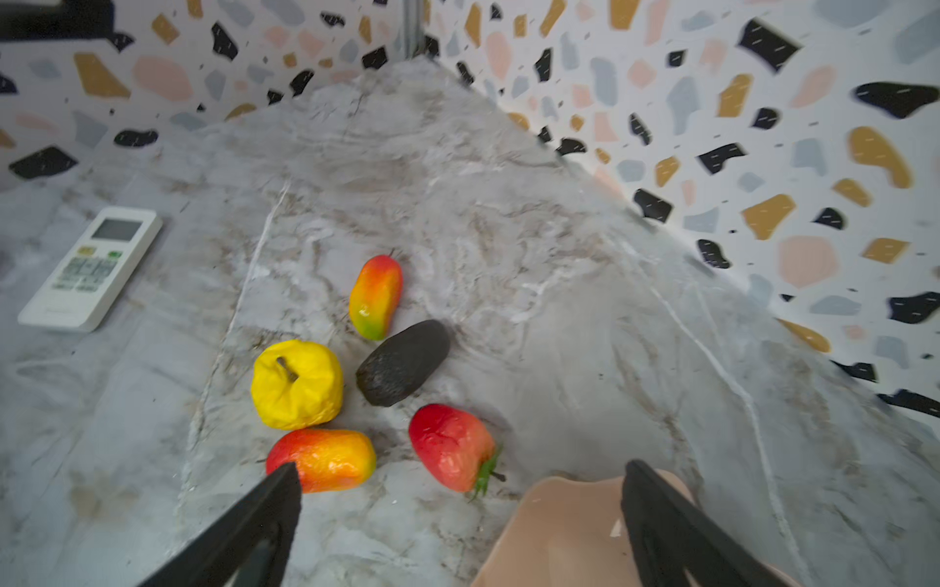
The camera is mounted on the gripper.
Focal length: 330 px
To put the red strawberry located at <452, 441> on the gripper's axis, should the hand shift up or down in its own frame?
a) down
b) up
a) down
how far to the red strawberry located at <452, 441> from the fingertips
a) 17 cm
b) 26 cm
a) 17 cm
